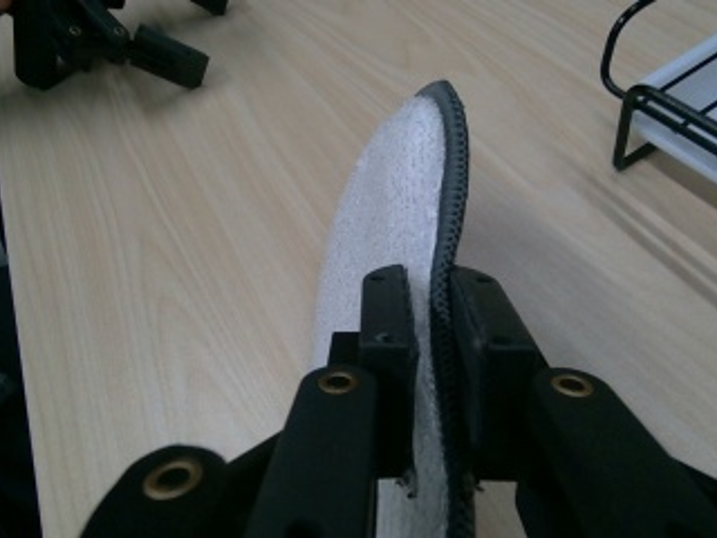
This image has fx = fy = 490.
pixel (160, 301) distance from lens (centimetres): 22.2
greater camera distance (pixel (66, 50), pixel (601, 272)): pixel (66, 50)
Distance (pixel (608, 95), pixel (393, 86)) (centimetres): 10.6
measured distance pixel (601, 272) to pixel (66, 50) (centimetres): 28.6
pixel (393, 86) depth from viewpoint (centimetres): 26.0
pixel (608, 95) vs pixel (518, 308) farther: pixel (608, 95)
